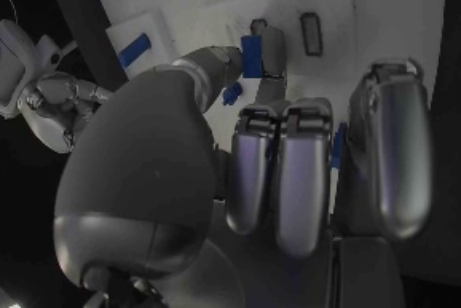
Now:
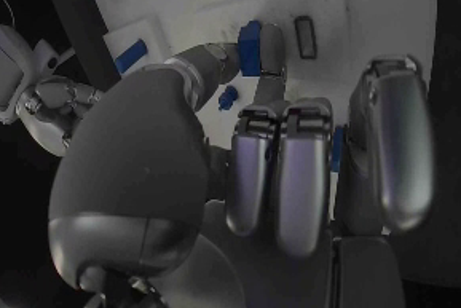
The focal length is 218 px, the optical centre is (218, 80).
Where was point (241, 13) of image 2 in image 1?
[247, 9]
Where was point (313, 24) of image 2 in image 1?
[319, 21]
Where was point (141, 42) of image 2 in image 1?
[144, 36]
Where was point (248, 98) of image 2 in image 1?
[250, 95]
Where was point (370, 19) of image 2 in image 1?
[377, 17]
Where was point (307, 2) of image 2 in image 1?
out of view
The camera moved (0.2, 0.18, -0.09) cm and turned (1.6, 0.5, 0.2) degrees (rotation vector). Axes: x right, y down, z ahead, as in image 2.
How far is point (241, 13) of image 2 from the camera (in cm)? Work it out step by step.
Match in image 1: (247, 9)
Lens distortion: too large to triangulate
Depth ≈ 15.2 cm
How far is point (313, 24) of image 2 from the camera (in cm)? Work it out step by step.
Match in image 1: (319, 21)
Lens distortion: too large to triangulate
Depth ≈ 12.2 cm
